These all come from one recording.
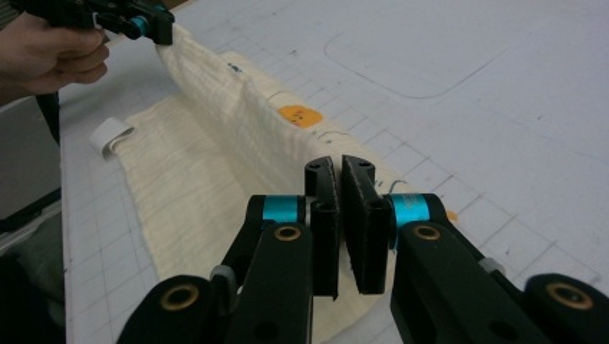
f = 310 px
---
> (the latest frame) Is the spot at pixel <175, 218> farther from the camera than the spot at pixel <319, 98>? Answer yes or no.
no
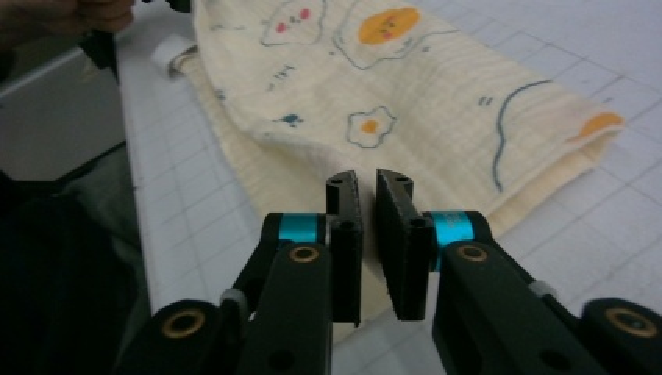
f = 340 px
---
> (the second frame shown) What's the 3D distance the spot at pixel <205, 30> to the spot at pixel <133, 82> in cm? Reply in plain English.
The 3D distance between the spot at pixel <205, 30> and the spot at pixel <133, 82> comes to 8.6 cm.
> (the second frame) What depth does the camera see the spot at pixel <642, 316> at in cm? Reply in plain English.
The camera's distance to the spot at pixel <642, 316> comes out to 5.2 cm.
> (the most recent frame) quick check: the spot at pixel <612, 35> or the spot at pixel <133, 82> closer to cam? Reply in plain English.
Between the spot at pixel <612, 35> and the spot at pixel <133, 82>, the one more in the foreground is the spot at pixel <612, 35>.
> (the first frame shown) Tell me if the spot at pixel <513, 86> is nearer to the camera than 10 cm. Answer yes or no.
no
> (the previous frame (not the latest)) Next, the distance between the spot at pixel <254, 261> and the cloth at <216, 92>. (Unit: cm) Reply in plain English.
The distance separating the spot at pixel <254, 261> and the cloth at <216, 92> is roughly 20.3 cm.
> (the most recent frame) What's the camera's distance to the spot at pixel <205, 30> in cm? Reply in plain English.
From where the picture was taken, the spot at pixel <205, 30> is about 26.9 cm away.
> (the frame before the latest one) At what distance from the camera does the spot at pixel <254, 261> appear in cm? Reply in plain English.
The camera's distance to the spot at pixel <254, 261> comes out to 6.0 cm.
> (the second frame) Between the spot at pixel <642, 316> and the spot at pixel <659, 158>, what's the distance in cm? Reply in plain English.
The actual distance between the spot at pixel <642, 316> and the spot at pixel <659, 158> is close to 11.3 cm.
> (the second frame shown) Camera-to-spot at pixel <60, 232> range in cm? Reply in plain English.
The estimated depth of the spot at pixel <60, 232> from the camera is 28.3 cm.
